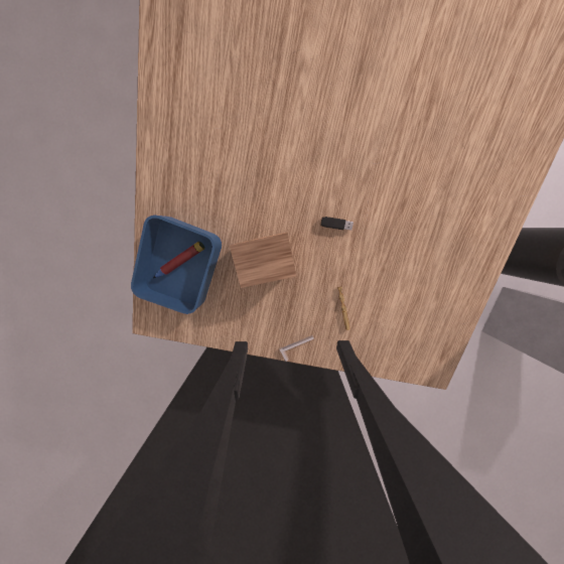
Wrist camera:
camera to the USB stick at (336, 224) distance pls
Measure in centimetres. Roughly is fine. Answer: 30 centimetres
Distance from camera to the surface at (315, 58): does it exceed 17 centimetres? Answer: yes
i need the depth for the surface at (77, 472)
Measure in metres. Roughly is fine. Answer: 1.55 metres
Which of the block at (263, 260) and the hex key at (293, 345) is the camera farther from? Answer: the hex key
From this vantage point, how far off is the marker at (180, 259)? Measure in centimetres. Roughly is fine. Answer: 31 centimetres
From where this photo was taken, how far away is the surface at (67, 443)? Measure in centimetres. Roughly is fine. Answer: 148 centimetres
